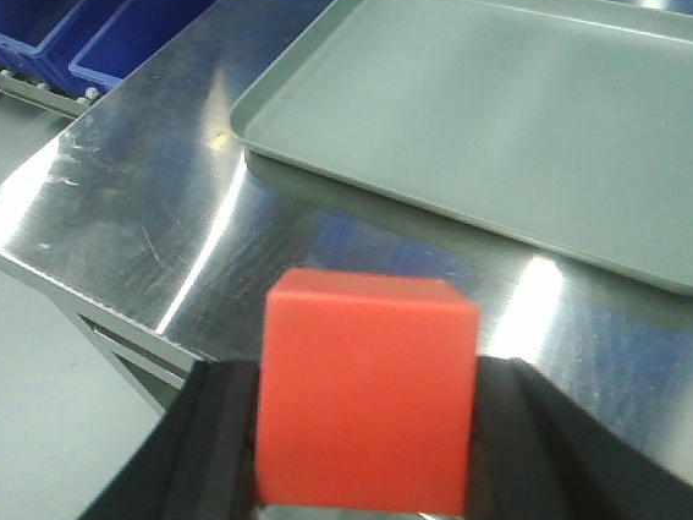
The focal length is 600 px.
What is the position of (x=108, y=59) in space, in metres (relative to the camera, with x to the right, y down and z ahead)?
(-0.464, -0.391, 1.188)

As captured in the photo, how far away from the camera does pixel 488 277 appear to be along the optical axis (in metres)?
0.335

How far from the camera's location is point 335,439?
0.312 feet

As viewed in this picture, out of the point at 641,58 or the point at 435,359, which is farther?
the point at 641,58

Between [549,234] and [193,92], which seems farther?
[193,92]

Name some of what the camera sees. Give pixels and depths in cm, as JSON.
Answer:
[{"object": "tray", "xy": [516, 122], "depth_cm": 39.5}, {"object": "table", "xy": [126, 195], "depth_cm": 41.4}, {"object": "red block", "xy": [367, 390], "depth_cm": 9.5}]

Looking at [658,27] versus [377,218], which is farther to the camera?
[658,27]

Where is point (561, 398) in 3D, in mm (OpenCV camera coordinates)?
(33, 21, 95)

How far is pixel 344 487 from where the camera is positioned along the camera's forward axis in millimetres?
96

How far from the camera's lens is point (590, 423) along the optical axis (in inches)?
3.48

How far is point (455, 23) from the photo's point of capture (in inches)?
18.17

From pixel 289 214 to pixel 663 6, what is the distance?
0.327m

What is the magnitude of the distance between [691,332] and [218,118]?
1.090 feet

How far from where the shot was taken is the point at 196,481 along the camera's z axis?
82 mm

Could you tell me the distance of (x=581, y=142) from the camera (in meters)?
0.377

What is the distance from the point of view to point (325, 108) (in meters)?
0.426

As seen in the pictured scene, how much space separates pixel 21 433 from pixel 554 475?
1222mm

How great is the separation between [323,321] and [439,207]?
0.270m
